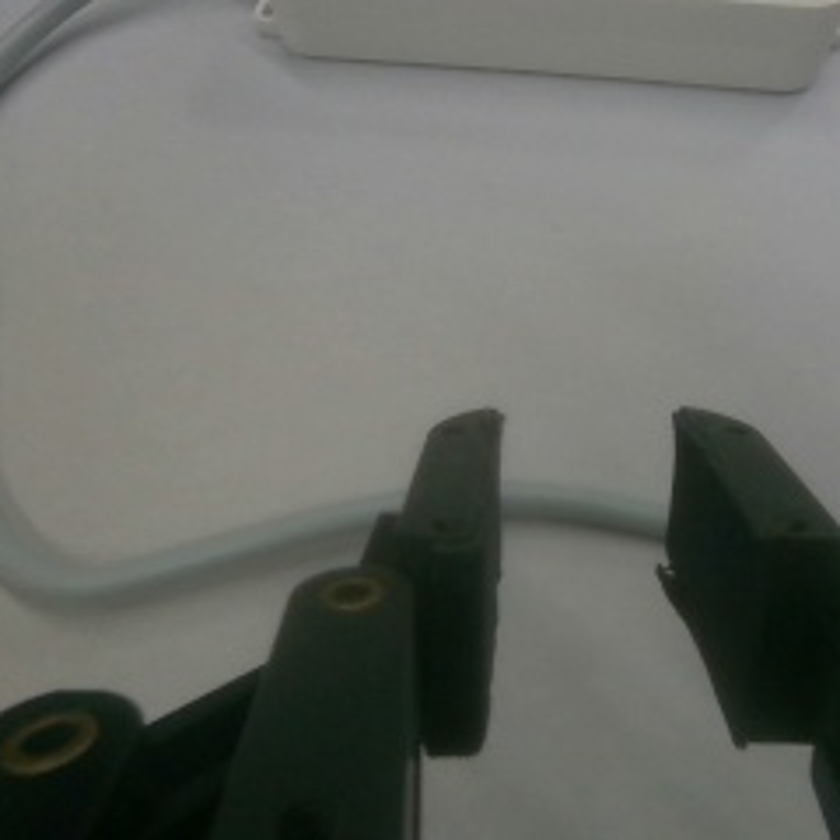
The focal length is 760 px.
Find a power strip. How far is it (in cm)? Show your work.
Pixel: (754, 43)
Opposite edges: (285, 45), (838, 45)
Apparent size = 838 − 285 = 553 px
Physical size ≈ 16.1 cm
Distance from the camera = focal length × physical size ÷ apparent size = 760 × 16.1 ÷ 553 = 22.1 cm
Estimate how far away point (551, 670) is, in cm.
14.8
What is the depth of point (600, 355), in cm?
18.3
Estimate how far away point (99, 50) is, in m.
0.236
